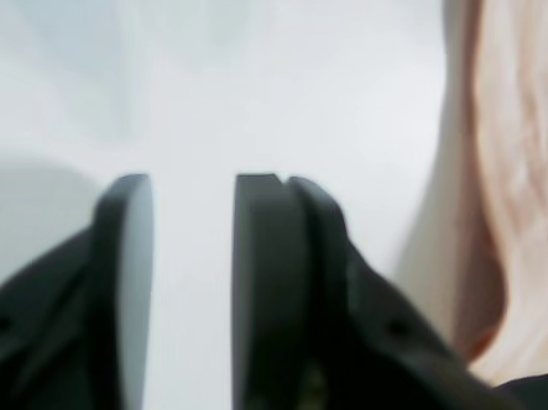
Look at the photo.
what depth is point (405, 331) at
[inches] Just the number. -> 3.3
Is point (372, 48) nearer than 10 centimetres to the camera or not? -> no
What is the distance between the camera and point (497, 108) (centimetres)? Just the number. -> 16.4
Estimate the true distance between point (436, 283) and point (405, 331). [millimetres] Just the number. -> 83
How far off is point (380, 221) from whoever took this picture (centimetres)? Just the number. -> 15.4
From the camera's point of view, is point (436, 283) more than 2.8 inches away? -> yes
